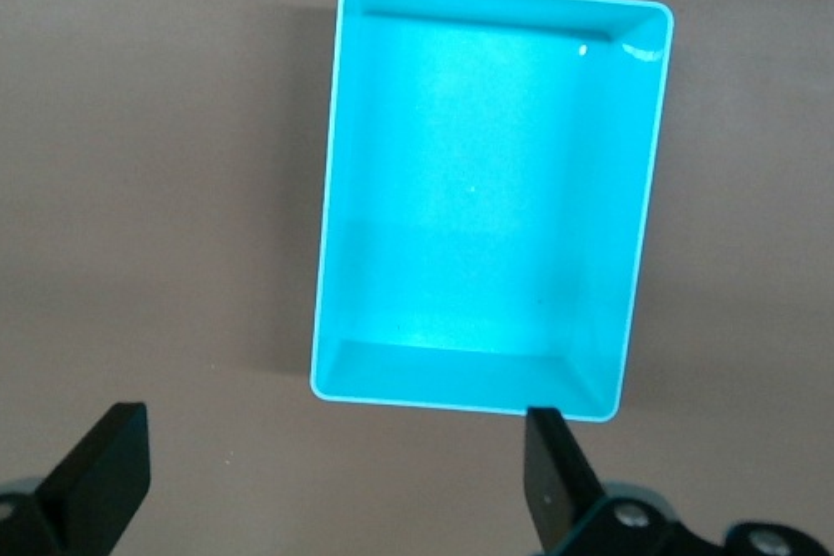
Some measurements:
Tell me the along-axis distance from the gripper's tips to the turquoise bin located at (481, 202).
414mm.
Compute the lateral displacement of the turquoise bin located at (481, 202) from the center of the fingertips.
Right by 101mm.
